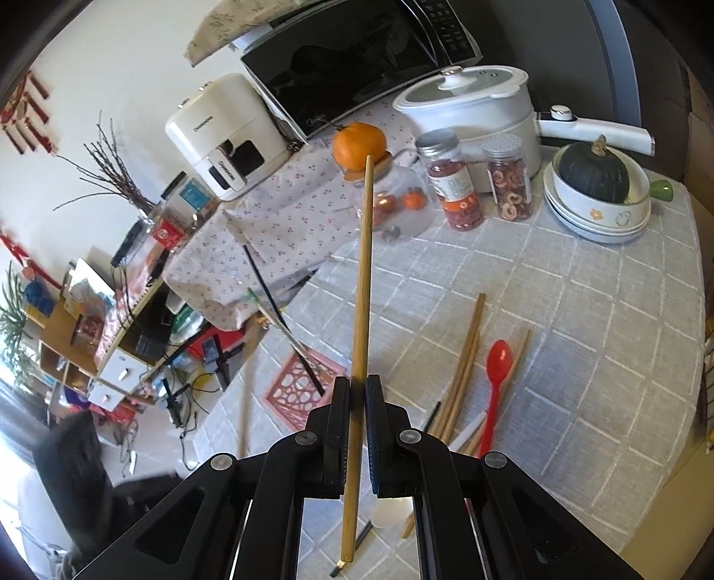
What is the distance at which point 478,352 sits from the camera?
0.929 ft

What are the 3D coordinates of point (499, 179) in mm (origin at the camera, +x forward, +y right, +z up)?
(303, 188, 180)

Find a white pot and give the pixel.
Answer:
(468, 106)

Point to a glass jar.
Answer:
(454,184)

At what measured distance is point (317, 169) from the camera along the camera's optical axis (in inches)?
22.13

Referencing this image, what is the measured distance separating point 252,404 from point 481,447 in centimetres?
35.3

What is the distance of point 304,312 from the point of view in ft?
1.531

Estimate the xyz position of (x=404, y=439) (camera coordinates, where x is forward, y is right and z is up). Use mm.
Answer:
(77, 14, -39)

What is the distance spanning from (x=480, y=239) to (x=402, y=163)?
18.1 cm

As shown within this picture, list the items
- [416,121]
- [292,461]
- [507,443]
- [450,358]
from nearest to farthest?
[292,461] → [507,443] → [450,358] → [416,121]

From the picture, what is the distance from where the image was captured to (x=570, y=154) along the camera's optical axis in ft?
0.719

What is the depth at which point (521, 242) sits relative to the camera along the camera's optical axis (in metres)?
0.318

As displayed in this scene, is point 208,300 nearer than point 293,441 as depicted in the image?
No

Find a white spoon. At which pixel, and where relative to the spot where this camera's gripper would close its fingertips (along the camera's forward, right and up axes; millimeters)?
[392,512], offset (95, 33, -165)

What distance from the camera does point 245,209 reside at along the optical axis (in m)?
0.598

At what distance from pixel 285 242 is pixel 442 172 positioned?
1.553 feet

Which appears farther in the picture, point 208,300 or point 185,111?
point 208,300

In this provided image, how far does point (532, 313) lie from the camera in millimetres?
268

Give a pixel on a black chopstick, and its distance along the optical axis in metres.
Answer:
(432, 416), 0.272 metres

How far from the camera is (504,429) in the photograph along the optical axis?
22.6 cm

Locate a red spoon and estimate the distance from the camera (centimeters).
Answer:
(495, 383), 24.8 centimeters

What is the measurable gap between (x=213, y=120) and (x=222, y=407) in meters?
0.603

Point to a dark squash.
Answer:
(598, 196)
